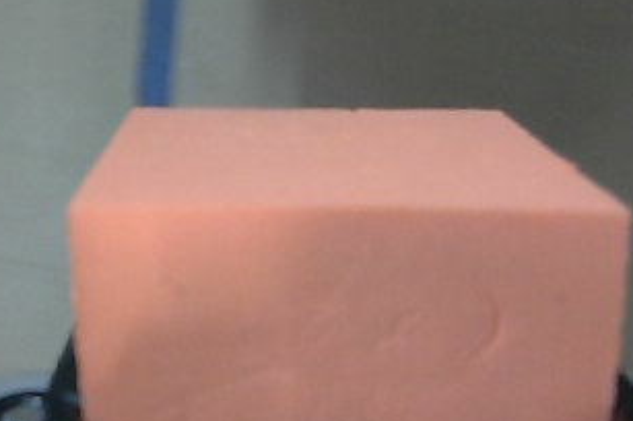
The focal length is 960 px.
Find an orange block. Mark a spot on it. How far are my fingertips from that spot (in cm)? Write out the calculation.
Where the fingertips would meet: pixel (321, 317), depth ≈ 15.9 cm
Orange block: pixel (347, 335), depth ≈ 10.5 cm
Forward = object depth − fingertip depth = 10.5 − 15.9 = -5.4 cm
Right of the fingertips ≈ -0.1 cm
Down from the fingertips ≈ -1.1 cm
Straight-line distance = √(forward² + right² + down²) = √((-5.4)² + (-0.1)² + (-1.1)²) = 5.5 cm
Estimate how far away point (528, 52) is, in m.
0.257
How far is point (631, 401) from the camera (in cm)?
10.9
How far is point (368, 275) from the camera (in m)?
0.103
